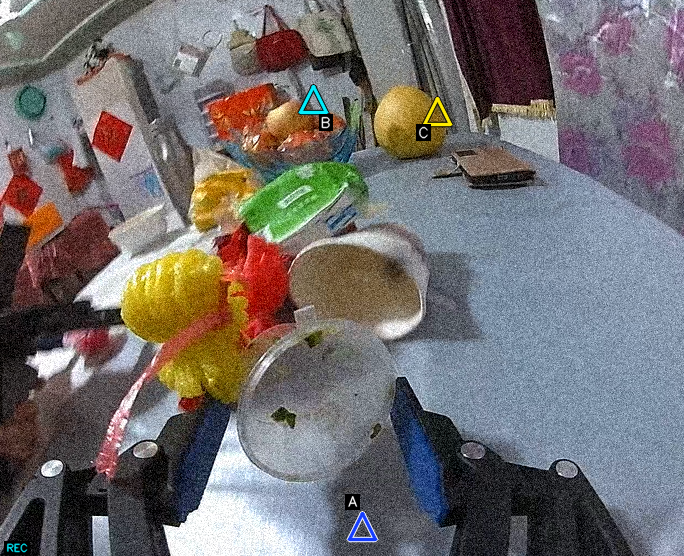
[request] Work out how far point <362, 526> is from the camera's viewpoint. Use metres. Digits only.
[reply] 0.10
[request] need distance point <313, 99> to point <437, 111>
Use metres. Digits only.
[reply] 2.02
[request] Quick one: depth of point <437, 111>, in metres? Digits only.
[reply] 0.52
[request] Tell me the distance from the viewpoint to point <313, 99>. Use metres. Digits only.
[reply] 2.23
